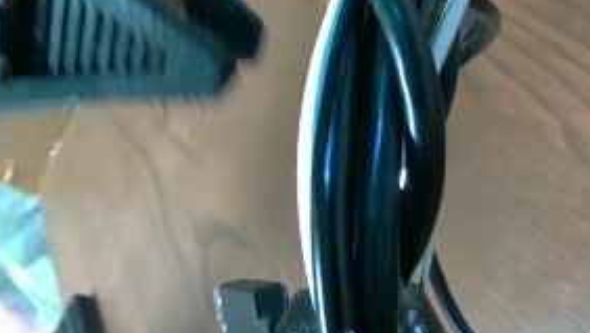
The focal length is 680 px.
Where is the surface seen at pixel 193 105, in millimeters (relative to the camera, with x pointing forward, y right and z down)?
(689, -100, -62)

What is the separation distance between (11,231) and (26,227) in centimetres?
2.1

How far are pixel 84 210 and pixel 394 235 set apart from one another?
0.805 metres

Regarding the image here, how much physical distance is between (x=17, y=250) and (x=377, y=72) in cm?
111.5

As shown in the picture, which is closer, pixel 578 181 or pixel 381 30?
pixel 381 30

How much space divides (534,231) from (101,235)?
55.8 cm

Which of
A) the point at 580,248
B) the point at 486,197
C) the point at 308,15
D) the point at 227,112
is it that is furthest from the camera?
the point at 227,112

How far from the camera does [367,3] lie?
0.301 feet

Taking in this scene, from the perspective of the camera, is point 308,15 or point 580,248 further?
point 308,15

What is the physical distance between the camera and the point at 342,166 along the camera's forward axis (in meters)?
0.090

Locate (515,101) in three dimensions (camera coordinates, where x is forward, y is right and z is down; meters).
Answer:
(0.363, 0.121, -0.036)

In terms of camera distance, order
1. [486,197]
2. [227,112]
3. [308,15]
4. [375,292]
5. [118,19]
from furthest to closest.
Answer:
1. [227,112]
2. [308,15]
3. [486,197]
4. [118,19]
5. [375,292]

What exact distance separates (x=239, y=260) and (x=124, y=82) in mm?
357

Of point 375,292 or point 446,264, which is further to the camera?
point 446,264

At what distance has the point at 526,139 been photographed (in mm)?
349

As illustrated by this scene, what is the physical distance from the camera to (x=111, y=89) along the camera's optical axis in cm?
19.4

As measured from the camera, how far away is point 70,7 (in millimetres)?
184

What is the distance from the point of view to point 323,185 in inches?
3.57

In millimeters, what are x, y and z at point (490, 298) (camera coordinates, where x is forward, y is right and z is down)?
(342, 99, 66)

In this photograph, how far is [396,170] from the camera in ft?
0.297

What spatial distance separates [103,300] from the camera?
0.720 metres

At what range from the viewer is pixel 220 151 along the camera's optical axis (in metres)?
0.615

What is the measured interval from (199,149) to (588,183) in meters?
0.405
